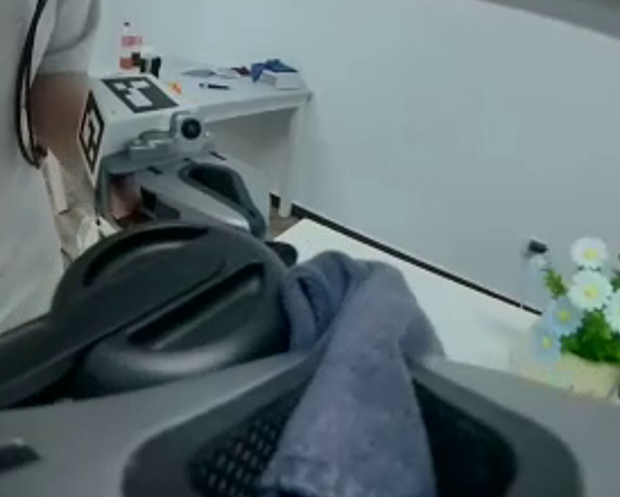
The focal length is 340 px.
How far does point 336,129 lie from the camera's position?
1656 mm

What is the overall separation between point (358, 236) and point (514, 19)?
129.9 centimetres

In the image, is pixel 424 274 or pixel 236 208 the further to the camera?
pixel 424 274

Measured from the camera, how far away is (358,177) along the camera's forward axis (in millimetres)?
1704

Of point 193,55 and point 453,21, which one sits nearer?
point 453,21

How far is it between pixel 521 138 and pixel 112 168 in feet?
4.584

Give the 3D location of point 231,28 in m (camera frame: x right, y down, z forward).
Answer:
(-0.501, -1.292, 1.769)

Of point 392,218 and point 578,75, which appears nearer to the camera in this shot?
point 578,75

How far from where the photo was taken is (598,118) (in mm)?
942

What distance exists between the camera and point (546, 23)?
35.38 inches

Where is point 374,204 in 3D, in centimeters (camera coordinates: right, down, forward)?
(33.0, -22.3, 171.9)

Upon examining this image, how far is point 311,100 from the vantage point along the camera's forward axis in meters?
1.668

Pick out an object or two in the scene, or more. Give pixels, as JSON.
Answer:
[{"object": "cloth", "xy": [349, 434]}, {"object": "kettle", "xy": [127, 301]}]

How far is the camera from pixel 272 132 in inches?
74.65

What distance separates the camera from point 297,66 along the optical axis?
162.4 centimetres

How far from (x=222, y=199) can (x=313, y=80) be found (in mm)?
1597

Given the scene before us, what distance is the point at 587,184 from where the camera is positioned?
3.517ft

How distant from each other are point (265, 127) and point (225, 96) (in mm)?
559
